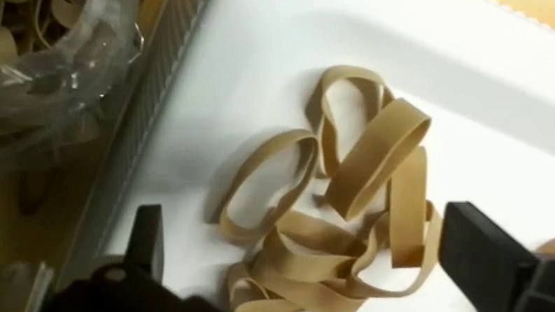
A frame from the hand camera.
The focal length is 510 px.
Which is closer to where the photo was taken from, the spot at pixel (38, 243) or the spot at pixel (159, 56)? the spot at pixel (159, 56)
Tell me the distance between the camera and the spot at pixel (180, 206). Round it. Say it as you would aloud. twenty-one centimetres
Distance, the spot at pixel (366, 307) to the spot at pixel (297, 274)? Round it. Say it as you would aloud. five centimetres
